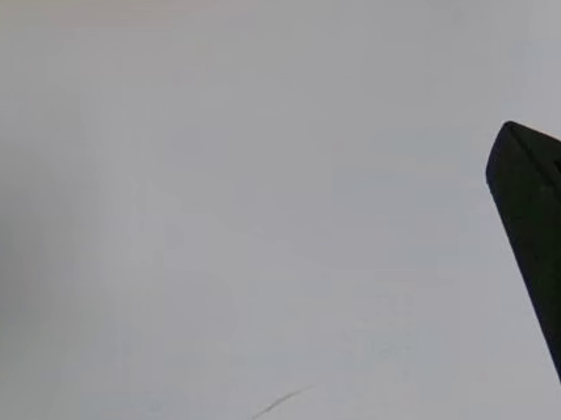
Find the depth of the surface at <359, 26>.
Around 15.8 in
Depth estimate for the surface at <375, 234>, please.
Around 14.8 in
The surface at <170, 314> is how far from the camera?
Around 13.4 in
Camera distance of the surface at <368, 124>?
Around 15.3 in
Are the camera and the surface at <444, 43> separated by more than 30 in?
Nope
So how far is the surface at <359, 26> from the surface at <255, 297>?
Around 5.4 in
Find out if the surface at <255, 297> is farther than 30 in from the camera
Nope
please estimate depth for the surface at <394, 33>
Around 16.0 in
